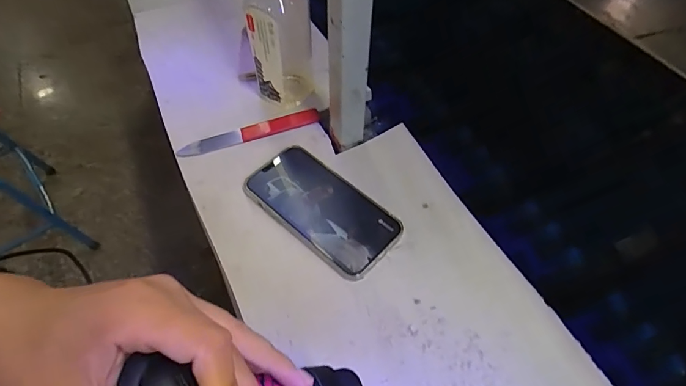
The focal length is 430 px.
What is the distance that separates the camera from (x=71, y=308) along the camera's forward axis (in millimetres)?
204

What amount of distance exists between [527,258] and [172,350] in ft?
1.34

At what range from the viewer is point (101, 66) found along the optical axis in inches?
66.45

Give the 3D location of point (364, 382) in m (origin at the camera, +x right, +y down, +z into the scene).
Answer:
(0.018, 0.154, 0.347)

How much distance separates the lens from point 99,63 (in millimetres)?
1708

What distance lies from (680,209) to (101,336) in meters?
0.63

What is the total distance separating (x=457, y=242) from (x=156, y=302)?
0.976 ft

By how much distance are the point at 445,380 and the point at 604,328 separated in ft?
0.67

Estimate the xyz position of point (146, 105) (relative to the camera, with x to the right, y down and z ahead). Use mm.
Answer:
(-703, -312, 1523)

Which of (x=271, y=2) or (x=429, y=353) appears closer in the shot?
(x=429, y=353)

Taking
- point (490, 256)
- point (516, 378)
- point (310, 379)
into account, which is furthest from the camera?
point (490, 256)

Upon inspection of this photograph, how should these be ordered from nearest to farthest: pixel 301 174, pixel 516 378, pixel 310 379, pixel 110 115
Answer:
pixel 310 379 → pixel 516 378 → pixel 301 174 → pixel 110 115

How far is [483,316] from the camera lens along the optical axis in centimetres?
37.9

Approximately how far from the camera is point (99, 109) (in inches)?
60.96

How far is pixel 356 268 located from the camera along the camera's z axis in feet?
1.30

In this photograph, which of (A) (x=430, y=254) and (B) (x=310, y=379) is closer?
(B) (x=310, y=379)

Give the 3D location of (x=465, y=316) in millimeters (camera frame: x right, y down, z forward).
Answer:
(109, 110, 379)

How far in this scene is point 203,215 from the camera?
0.44 m

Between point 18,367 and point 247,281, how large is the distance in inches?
8.10

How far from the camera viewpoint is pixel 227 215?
1.430 ft

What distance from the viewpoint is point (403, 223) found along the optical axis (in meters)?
0.43

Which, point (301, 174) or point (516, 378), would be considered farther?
point (301, 174)

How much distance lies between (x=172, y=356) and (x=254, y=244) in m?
0.22
